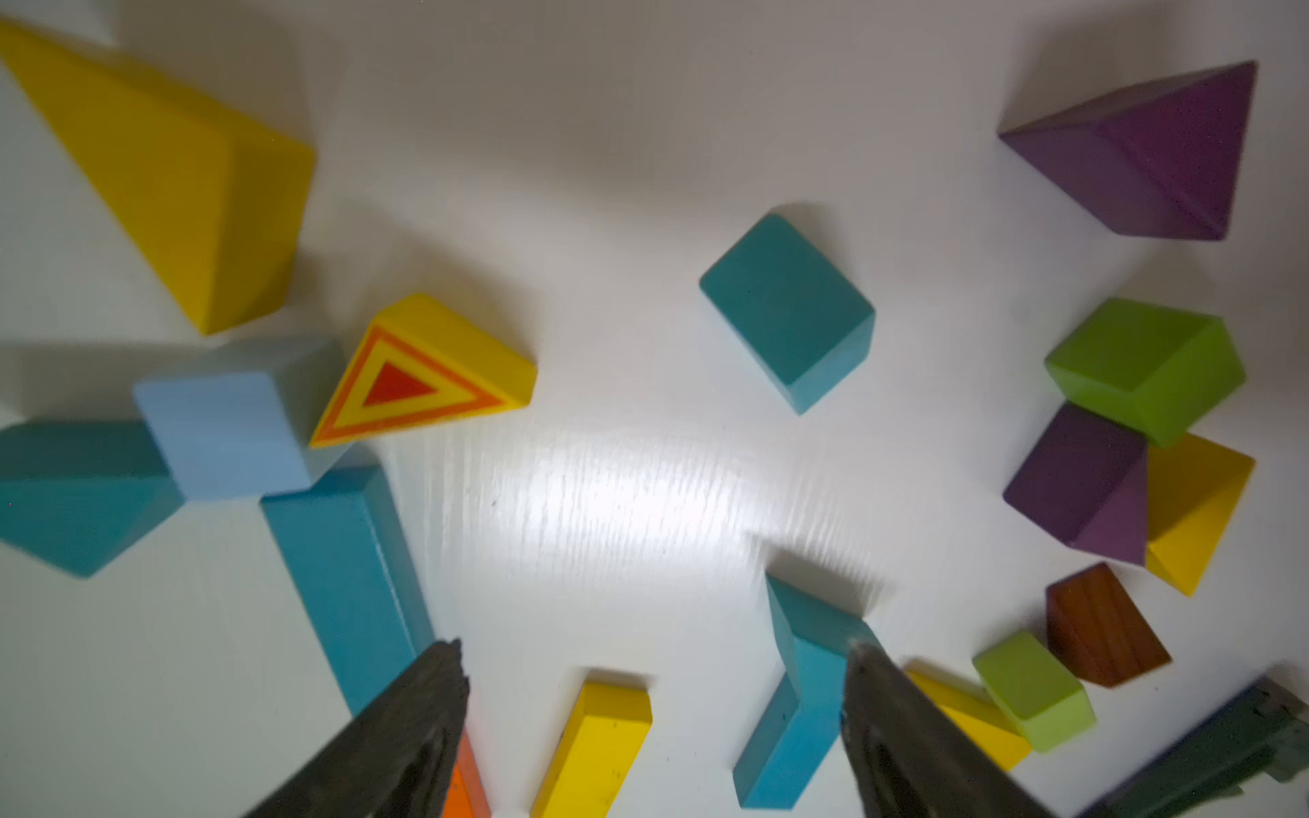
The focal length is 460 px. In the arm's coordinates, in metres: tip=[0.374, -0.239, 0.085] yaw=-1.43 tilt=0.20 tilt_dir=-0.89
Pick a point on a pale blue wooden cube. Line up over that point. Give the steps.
Pale blue wooden cube: at (219, 424)
Where the gripper would land: (619, 483)
Gap right in the image ≈ -0.095 m
Gap up in the image ≈ 0.040 m
Image right, in the arm's axes = (cos(yaw), sin(yaw)) = (cos(-1.43), sin(-1.43)) = (0.140, -0.990)
Image up, in the arm's axes = (-sin(yaw), cos(yaw)) = (0.990, 0.140)
Move = gap right × image right + gap up × image up = -0.095 × (0.140, -0.990) + 0.040 × (0.990, 0.140) = (0.026, 0.100) m
New position = tip + move = (0.374, -0.239) + (0.026, 0.100) = (0.400, -0.139) m
Distance to move = √(0.026² + 0.100²) = 0.103 m
Lined up before moving (within 0.02 m)? 0.103 ≥ 0.02, so no
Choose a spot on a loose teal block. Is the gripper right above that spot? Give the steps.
Loose teal block: at (785, 311)
Where the gripper would land: (619, 483)
Gap right in the image ≈ 0.044 m
Gap up in the image ≈ 0.059 m
Image right, in the arm's axes = (cos(yaw), sin(yaw)) = (cos(-1.43), sin(-1.43)) = (0.140, -0.990)
Image up, in the arm's axes = (-sin(yaw), cos(yaw)) = (0.990, 0.140)
Move = gap right × image right + gap up × image up = 0.044 × (0.140, -0.990) + 0.059 × (0.990, 0.140) = (0.065, -0.035) m
New position = tip + move = (0.374, -0.239) + (0.065, -0.035) = (0.439, -0.274) m
Distance to move = √(0.065² + (-0.035)²) = 0.074 m
Lined up (within 0.02 m)? 0.074 ≥ 0.02, so no
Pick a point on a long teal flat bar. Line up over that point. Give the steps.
Long teal flat bar: at (339, 581)
Where the gripper would land: (619, 483)
Gap right in the image ≈ -0.090 m
Gap up in the image ≈ -0.018 m
Image right, in the arm's axes = (cos(yaw), sin(yaw)) = (cos(-1.43), sin(-1.43)) = (0.140, -0.990)
Image up, in the arm's axes = (-sin(yaw), cos(yaw)) = (0.990, 0.140)
Move = gap right × image right + gap up × image up = -0.090 × (0.140, -0.990) + (-0.018) × (0.990, 0.140) = (-0.030, 0.087) m
New position = tip + move = (0.374, -0.239) + (-0.030, 0.087) = (0.344, -0.152) m
Distance to move = √((-0.030)² + 0.087²) = 0.092 m
Lined up before moving (within 0.02 m)? 0.092 ≥ 0.02, so no
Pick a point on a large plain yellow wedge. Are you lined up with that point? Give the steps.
Large plain yellow wedge: at (178, 178)
Where the gripper would land: (619, 483)
Gap right in the image ≈ -0.087 m
Gap up in the image ≈ 0.088 m
Image right, in the arm's axes = (cos(yaw), sin(yaw)) = (cos(-1.43), sin(-1.43)) = (0.140, -0.990)
Image up, in the arm's axes = (-sin(yaw), cos(yaw)) = (0.990, 0.140)
Move = gap right × image right + gap up × image up = -0.087 × (0.140, -0.990) + 0.088 × (0.990, 0.140) = (0.075, 0.098) m
New position = tip + move = (0.374, -0.239) + (0.075, 0.098) = (0.449, -0.141) m
Distance to move = √(0.075² + 0.098²) = 0.123 m
Lined up (within 0.02 m)? 0.123 ≥ 0.02, so no
